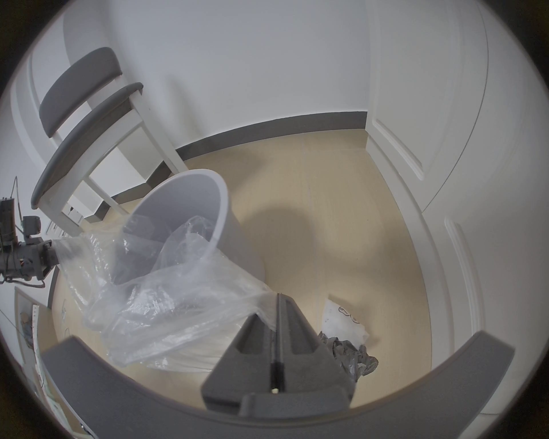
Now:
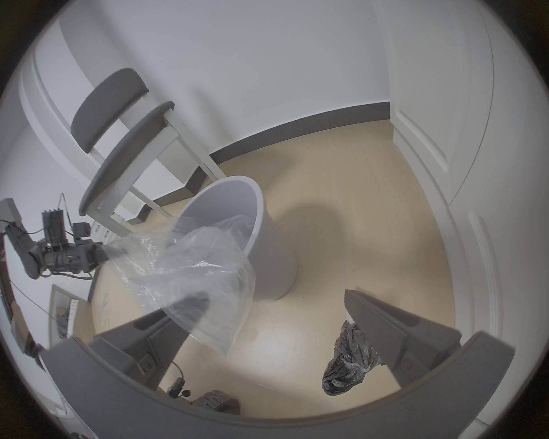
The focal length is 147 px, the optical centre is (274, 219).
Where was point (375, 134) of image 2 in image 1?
[348, 141]
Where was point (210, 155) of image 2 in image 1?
[177, 150]
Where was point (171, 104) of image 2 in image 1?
[140, 85]
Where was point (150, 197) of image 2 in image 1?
[108, 192]
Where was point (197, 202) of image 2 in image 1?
[153, 198]
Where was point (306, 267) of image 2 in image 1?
[275, 275]
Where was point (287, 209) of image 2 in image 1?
[255, 211]
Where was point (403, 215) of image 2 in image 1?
[374, 221]
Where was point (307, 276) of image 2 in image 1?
[276, 284]
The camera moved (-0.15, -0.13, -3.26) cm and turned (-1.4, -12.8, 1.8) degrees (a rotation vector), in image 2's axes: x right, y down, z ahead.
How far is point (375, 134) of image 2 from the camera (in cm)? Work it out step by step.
Match in image 1: (348, 141)
Lens distortion: too large to triangulate
Depth by eye ~ 51.2 cm
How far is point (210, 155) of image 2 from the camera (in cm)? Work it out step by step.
Match in image 1: (177, 150)
Lens distortion: too large to triangulate
Depth by eye ~ 91.7 cm
